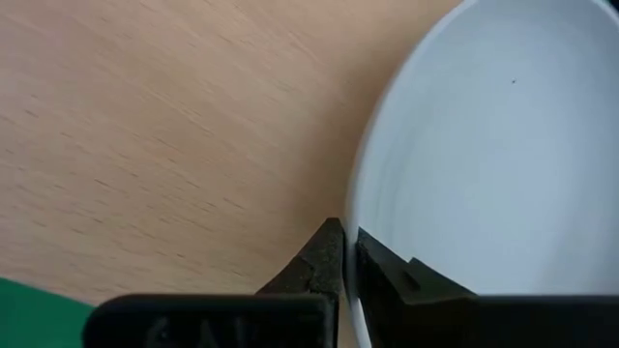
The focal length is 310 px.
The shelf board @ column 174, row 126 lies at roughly 9.6 cm from the camera.
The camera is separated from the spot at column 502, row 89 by 14.1 cm.
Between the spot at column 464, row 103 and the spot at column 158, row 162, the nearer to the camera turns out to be the spot at column 158, row 162.
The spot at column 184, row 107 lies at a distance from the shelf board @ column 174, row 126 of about 0.6 cm.
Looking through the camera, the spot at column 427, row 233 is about 13.6 cm away.
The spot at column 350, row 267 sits 9.4 cm from the camera.
